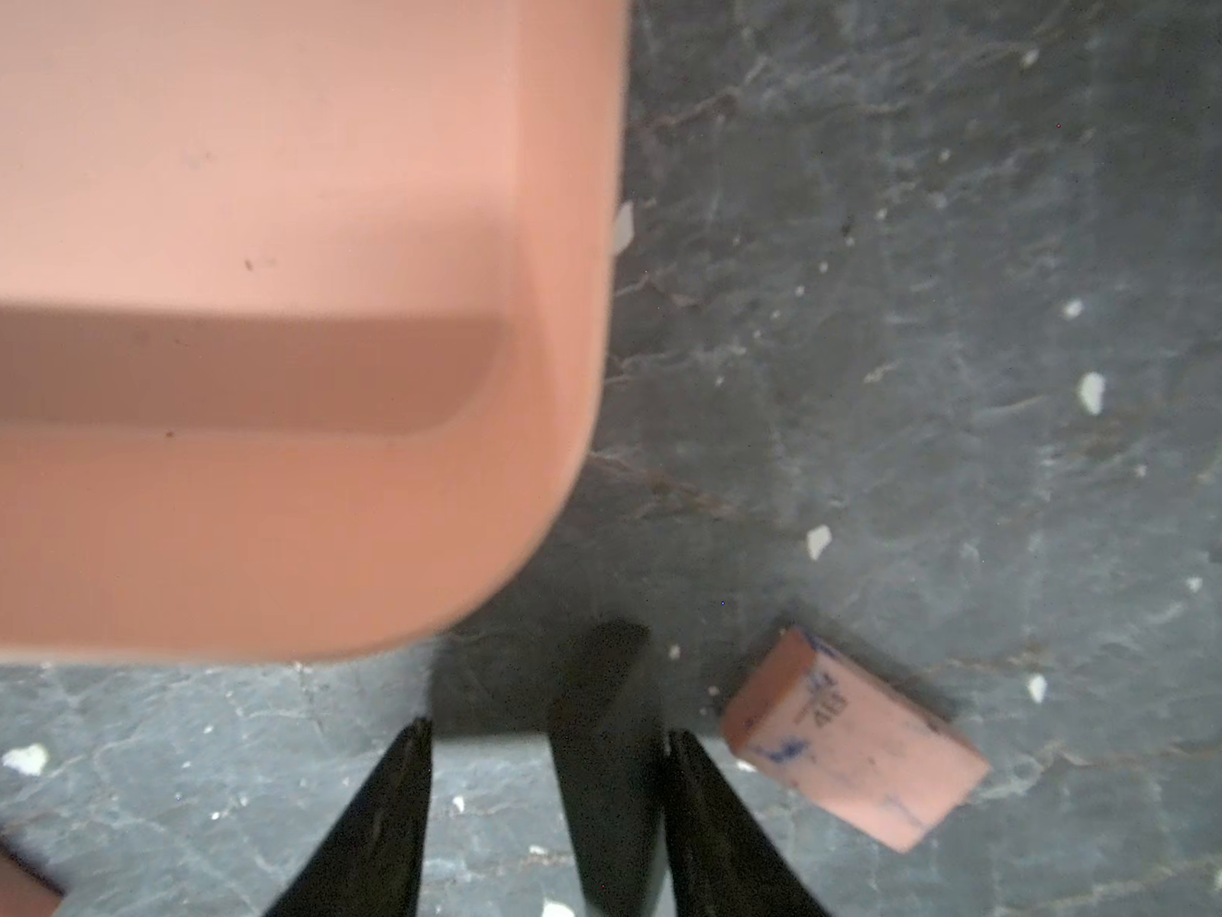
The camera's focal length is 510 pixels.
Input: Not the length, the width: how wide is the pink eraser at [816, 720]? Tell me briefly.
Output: About 26 mm, judging by the image.
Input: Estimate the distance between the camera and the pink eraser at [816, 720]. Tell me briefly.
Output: Around 94 mm.
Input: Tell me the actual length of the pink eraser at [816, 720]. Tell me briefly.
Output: Best guess, 47 mm.
